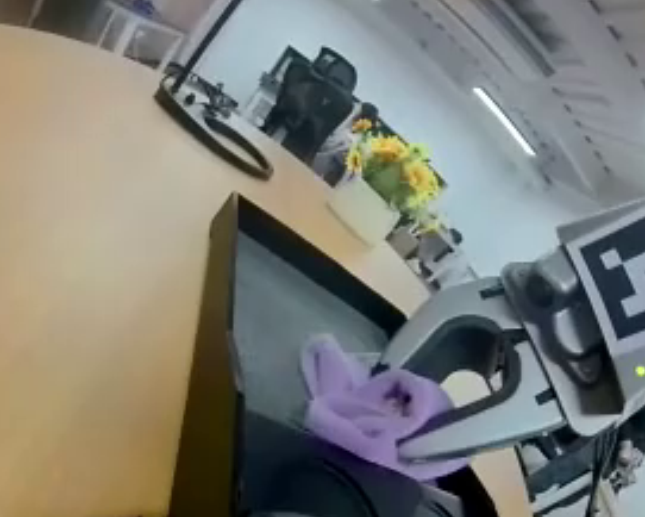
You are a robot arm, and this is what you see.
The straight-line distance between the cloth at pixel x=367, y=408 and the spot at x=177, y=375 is 0.1 meters.
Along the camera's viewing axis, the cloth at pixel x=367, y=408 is 0.2 meters out.
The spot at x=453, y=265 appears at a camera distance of 5.2 meters.
